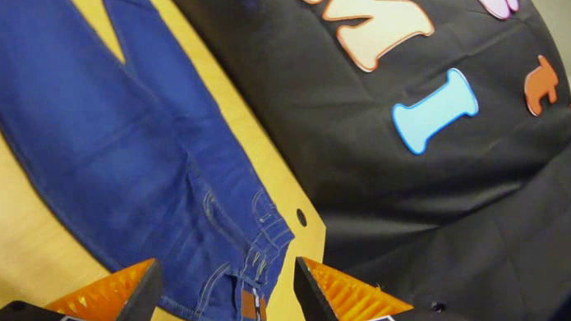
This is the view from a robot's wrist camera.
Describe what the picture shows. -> A pair of blue jeans lies on a light yellowish tabletop beside black material decorated with colourful letters, with two orange gripper fingers at the bottom edge.
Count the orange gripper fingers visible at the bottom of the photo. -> There are two orange gripper fingers.
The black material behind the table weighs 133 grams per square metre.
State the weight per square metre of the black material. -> 133 grams per square metre
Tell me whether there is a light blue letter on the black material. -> Yes, there is a light blue letter on the black material.
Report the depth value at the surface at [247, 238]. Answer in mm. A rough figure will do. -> 394 mm.
